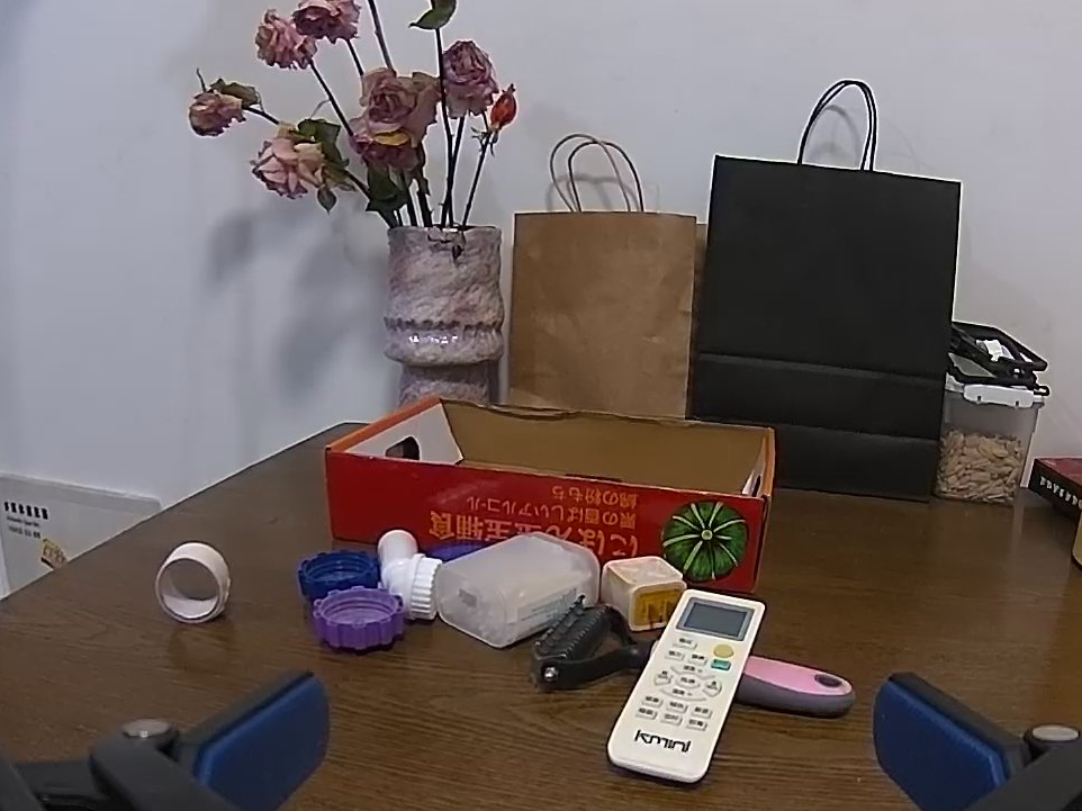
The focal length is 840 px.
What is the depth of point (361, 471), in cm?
60.7
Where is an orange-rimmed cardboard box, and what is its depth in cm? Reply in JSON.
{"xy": [442, 468], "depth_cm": 59.0}
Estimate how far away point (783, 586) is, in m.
0.593
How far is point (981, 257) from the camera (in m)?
0.852
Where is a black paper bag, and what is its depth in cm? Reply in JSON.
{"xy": [829, 270], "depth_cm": 78.6}
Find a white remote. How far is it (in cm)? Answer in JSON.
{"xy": [673, 718], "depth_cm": 37.9}
